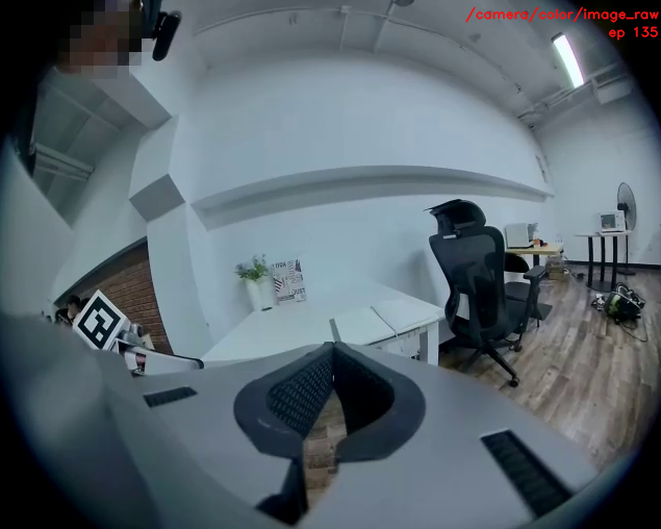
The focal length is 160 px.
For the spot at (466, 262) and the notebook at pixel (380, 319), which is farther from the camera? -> The spot at (466, 262)
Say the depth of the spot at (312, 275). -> 983 millimeters
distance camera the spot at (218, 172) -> 759 millimeters
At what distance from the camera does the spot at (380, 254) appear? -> 1026 millimeters
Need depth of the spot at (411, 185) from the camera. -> 1042 millimeters
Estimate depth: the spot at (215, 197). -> 797 millimeters
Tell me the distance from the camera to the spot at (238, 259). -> 937 millimeters
